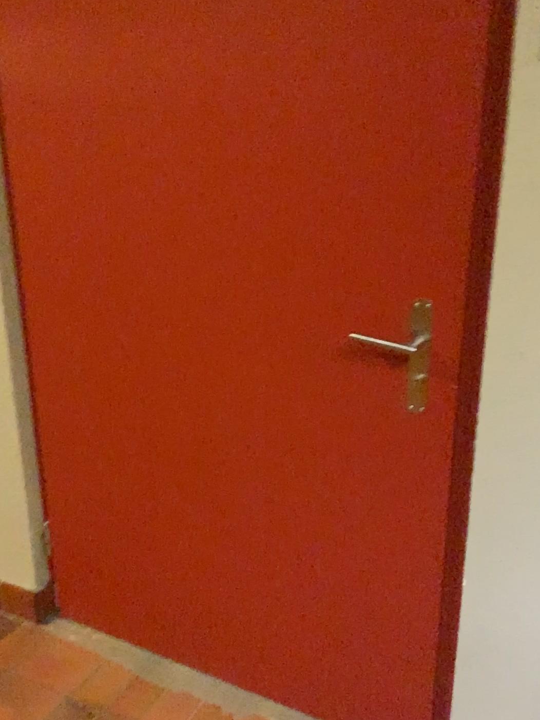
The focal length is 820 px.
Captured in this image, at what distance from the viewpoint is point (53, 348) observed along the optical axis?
6.74 feet

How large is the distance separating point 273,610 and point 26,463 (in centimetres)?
78

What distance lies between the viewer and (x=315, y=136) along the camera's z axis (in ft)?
5.08

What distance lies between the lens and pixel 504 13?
1353 mm

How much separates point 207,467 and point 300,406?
1.05 feet

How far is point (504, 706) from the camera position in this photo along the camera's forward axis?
169 cm

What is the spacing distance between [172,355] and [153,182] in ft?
1.29

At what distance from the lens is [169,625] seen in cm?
216

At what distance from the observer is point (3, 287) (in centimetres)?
206

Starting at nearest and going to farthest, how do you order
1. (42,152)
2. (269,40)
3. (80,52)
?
(269,40) → (80,52) → (42,152)

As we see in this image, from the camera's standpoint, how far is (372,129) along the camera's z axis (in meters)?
1.49

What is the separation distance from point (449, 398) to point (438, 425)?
0.06 meters

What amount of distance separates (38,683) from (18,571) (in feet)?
1.25

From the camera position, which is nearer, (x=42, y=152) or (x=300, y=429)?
(x=300, y=429)

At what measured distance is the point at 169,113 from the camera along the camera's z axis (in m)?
1.68

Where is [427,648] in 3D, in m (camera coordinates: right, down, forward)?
(0.34, 0.62, 1.78)

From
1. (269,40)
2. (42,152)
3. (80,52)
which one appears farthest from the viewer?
(42,152)

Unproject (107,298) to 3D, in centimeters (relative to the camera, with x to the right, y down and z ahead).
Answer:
(-38, -15, 192)

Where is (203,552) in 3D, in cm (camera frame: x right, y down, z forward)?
(-16, 48, 202)

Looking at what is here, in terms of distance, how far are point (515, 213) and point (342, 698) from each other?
3.93 ft

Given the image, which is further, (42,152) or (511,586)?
(42,152)

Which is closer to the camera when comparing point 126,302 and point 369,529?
point 369,529

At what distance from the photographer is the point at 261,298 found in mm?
1713
